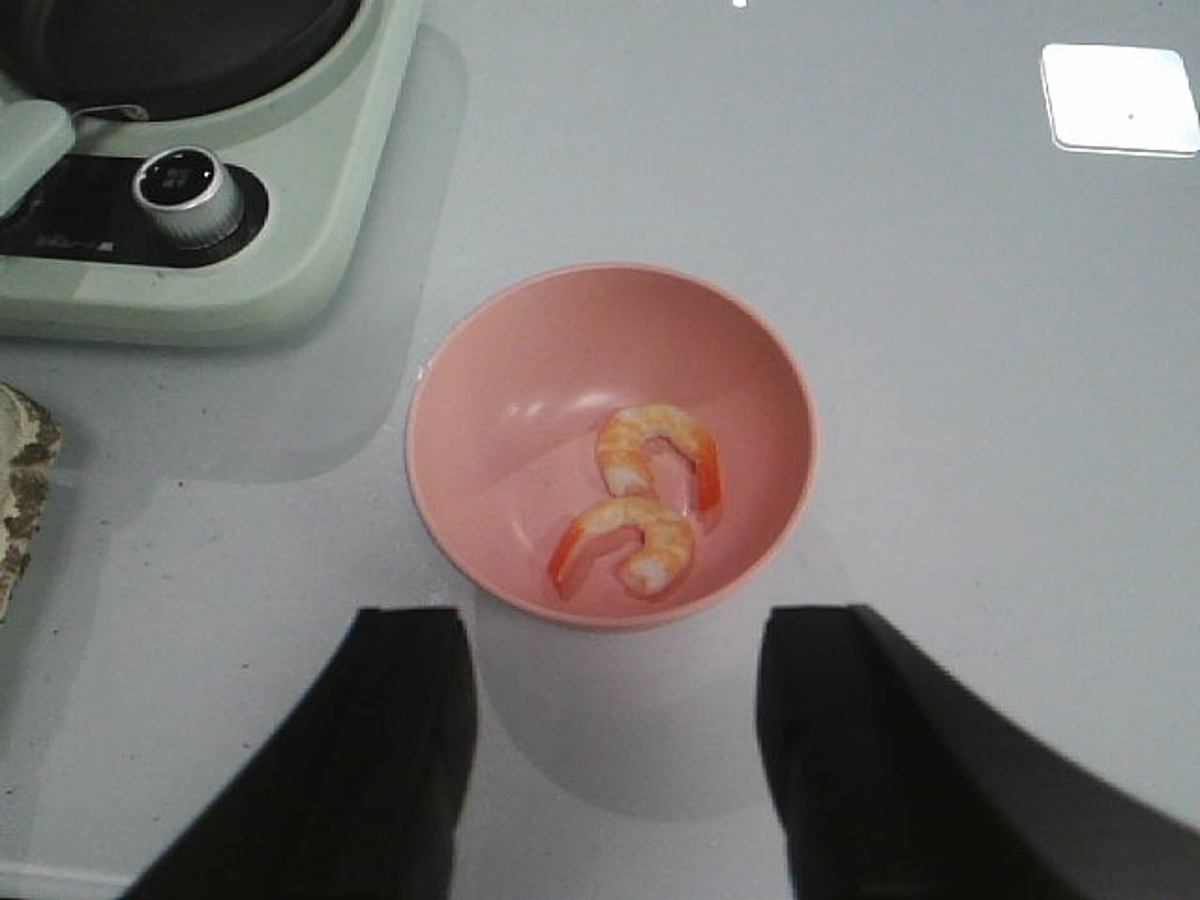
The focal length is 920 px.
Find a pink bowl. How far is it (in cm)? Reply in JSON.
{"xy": [582, 342], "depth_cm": 35.0}
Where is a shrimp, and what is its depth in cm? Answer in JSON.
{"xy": [647, 572], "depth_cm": 32.3}
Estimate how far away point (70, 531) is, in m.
0.355
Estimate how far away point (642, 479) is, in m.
0.346
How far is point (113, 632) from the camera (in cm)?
33.5
